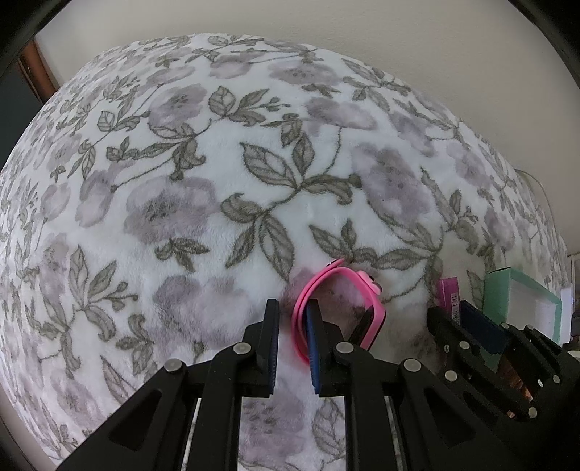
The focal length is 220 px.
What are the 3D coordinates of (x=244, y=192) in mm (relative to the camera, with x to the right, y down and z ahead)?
(-29, -37, 142)

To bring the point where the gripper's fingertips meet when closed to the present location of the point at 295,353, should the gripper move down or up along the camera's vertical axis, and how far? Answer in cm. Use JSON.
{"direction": "down", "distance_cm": 2.6}

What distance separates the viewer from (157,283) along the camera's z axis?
12.2 cm

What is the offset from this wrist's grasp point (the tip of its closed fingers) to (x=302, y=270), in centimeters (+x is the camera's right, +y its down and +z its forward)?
(0.8, -2.2, 0.2)

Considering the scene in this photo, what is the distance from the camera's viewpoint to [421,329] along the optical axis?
0.129 m

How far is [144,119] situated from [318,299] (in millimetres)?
224

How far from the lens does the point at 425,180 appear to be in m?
0.160

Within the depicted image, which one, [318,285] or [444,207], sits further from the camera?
[444,207]

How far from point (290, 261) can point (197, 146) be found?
0.373 ft

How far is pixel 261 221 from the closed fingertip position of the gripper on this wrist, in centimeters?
5.5

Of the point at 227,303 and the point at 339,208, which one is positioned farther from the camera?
the point at 339,208

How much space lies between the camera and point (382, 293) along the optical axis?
0.436 ft

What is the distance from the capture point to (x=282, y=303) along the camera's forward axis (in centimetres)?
12.7

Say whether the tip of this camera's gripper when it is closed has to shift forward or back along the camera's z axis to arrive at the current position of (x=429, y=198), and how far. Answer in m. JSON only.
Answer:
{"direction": "forward", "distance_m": 0.025}

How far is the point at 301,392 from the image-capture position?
0.371 ft

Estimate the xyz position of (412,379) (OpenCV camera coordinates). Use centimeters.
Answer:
(4.2, 4.4, 5.7)

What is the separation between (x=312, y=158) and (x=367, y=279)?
0.308 feet

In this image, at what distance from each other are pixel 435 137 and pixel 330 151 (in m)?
0.136

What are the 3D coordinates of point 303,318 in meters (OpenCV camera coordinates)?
(0.008, 0.039, 0.121)

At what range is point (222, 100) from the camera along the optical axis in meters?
0.166

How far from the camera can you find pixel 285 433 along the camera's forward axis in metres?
0.104

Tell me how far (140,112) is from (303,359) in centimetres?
26.4

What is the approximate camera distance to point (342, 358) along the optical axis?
0.071 m

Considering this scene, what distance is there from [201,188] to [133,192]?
0.191 ft
